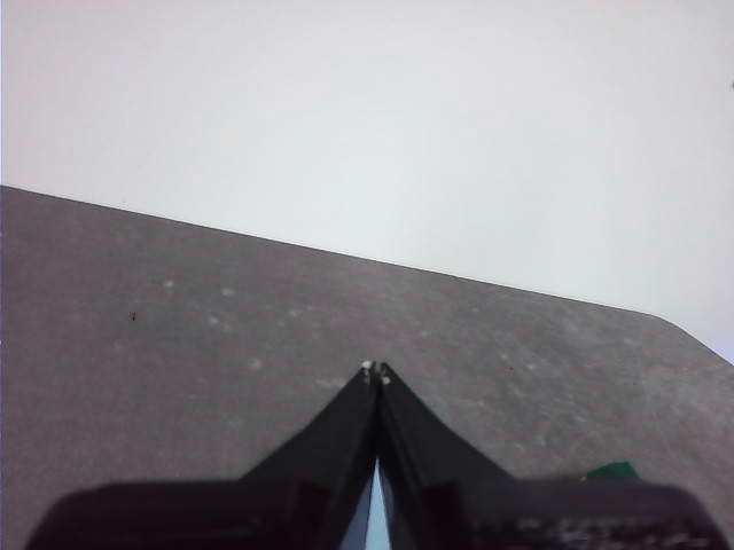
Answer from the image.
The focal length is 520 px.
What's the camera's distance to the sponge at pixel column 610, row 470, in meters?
0.493
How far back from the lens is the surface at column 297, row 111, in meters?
0.737
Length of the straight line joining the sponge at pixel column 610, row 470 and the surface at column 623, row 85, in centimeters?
62.7
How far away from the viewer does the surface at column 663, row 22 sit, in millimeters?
807
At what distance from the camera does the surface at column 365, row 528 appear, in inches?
4.3
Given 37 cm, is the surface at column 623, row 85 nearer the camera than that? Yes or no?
no
